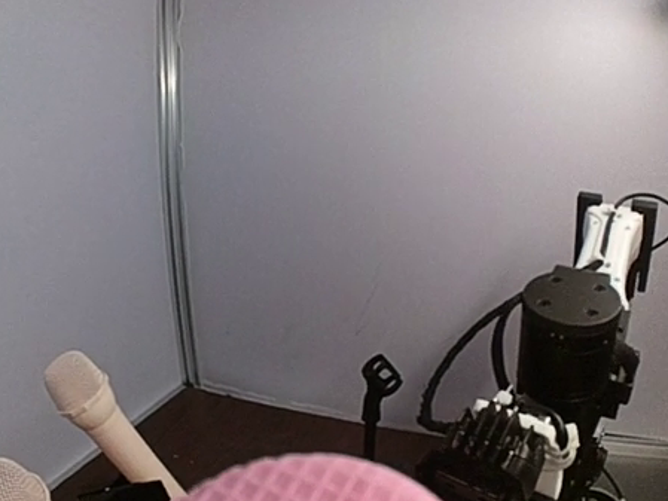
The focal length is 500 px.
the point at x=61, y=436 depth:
718 mm.
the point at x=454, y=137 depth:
786 mm.
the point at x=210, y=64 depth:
910 mm.
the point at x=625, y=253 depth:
406 mm.
